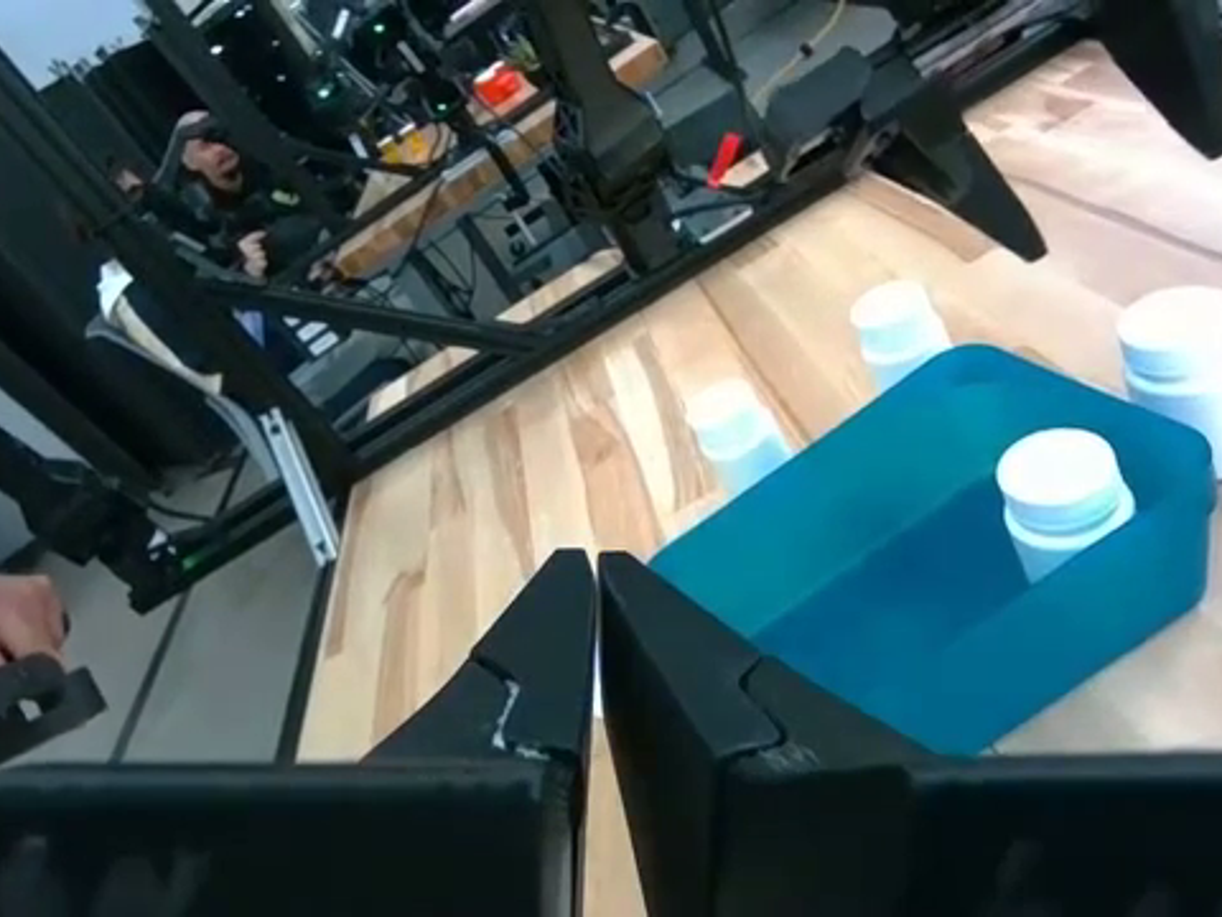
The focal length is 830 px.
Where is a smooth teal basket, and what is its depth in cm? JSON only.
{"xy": [849, 564], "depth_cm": 39.8}
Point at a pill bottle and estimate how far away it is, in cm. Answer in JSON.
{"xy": [899, 327], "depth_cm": 40.0}
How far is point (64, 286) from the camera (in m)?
3.340
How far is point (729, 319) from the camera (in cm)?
63.7
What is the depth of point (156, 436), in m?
3.583
